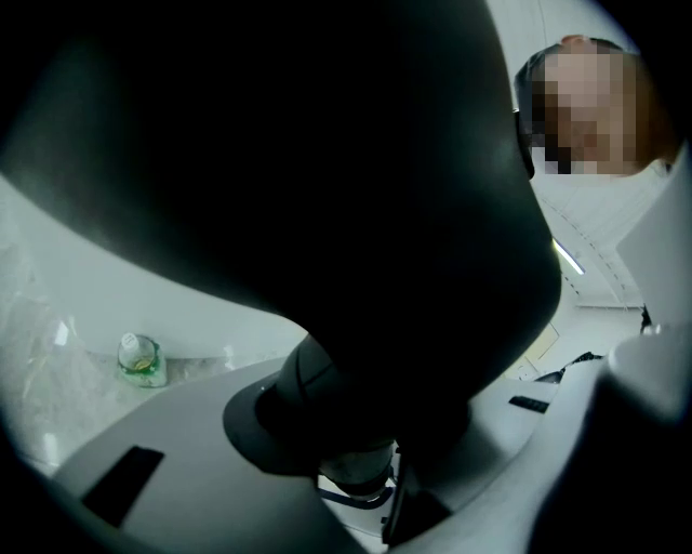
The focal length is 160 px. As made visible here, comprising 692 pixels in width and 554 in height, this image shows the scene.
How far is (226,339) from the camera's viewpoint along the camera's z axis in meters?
0.39

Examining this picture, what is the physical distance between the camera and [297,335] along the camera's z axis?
562 mm

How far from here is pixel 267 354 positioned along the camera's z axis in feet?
1.73
